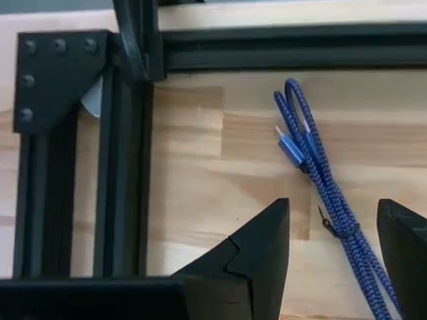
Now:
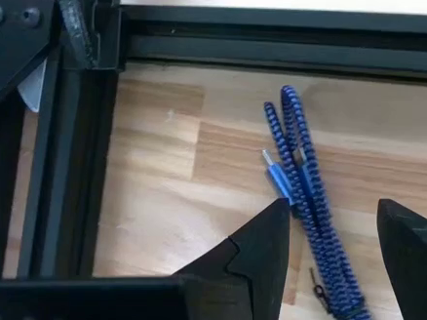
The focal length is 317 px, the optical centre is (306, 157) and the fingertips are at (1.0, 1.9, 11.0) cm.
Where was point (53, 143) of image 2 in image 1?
[113, 142]
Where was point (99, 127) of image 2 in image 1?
[144, 126]
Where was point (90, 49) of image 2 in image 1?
[142, 65]
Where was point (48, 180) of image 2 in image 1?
[111, 170]
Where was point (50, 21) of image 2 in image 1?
[104, 48]
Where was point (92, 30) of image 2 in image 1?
[142, 51]
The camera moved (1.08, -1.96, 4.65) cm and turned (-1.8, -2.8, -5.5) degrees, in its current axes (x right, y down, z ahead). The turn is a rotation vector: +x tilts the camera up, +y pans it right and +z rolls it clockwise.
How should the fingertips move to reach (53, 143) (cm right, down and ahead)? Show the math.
Match in image 1: (113, 142)
Lens distortion: small
With the camera's turn undone = (113, 142) rotated by (1.8, 2.8, 5.5) degrees = (136, 115)
Shift in x = 136 - 53 = 83 px
Pixels from centre = 136 - 306 = -170 px
Depth = (focal length * move right - pixels from centre * move ahead) / shift = (317 * 1.08 - (-170) * 4.65) / 83 = (342.36 - (-790.5)) / 83 = 1132.86 / 83 = 13.6 cm
Right of the camera = (x - centre x) * depth / focal length = (53 - 306) * 13.6 / 317 = -10.9 cm
Down from the camera = (y - centre y) * depth / focal length = (143 - 157) * 13.6 / 317 = -0.6 cm
Offset = (right, down, depth) - fingertips = (-10.9, -0.6, 13.6) - (1.0, 1.9, 11.0) = (-11.9, -2.5, 2.6) cm
Between the fingers? no
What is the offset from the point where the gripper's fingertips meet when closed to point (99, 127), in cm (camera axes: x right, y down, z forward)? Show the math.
Match in image 1: (144, 126)
Lens distortion: small
With the camera's turn undone = (144, 126) rotated by (1.8, 2.8, 5.5) degrees = (166, 102)
Shift in x = 166 - 99 = 67 px
Pixels from centre = 166 - 306 = -140 px
Depth = (focal length * move right - pixels from centre * move ahead) / shift = (317 * 1.08 - (-140) * 4.65) / 67 = (342.36 - (-651)) / 67 = 993.36 / 67 = 14.8 cm
Right of the camera = (x - centre x) * depth / focal length = (99 - 306) * 14.8 / 317 = -9.7 cm
Down from the camera = (y - centre y) * depth / focal length = (127 - 157) * 14.8 / 317 = -1.4 cm
Offset = (right, down, depth) - fingertips = (-9.7, -1.4, 14.8) - (1.0, 1.9, 11.0) = (-10.7, -3.3, 3.8) cm
Between the fingers? no
